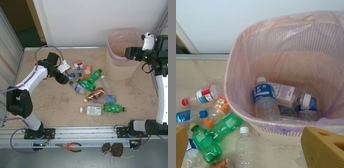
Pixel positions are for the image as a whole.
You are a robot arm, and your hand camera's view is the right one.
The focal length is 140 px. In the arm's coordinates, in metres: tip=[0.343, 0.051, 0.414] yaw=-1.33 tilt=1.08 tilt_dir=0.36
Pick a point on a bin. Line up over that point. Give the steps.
Bin: pixel (231, 71)
Spot straight below the gripper: (274, 167)
Offset right in the image ≈ -0.053 m
Offset up in the image ≈ 0.153 m
Image right, in the arm's axes = (cos(yaw), sin(yaw)) = (cos(-1.33), sin(-1.33)) = (0.238, -0.971)
Image up, in the arm's axes = (-sin(yaw), cos(yaw)) = (0.971, 0.238)
Move = offset right · image right + offset up · image up = -0.053 · (0.238, -0.971) + 0.153 · (0.971, 0.238) = (0.136, 0.088) m
Target = tip + move = (0.343, 0.051) + (0.136, 0.088) = (0.479, 0.139) m
Length of the move = √(0.136² + 0.088²) = 0.162 m
Lined up already (within 0.02 m)? 0.162 ≥ 0.02, so no
